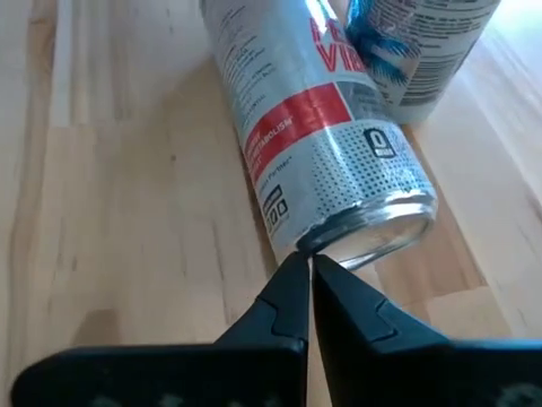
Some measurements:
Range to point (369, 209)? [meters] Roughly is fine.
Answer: 0.10 meters
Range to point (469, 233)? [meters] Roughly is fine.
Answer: 0.16 meters
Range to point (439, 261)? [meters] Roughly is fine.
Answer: 0.15 meters
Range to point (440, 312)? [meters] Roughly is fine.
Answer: 0.14 meters
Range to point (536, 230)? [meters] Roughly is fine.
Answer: 0.16 meters
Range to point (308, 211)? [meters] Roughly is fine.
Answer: 0.10 meters
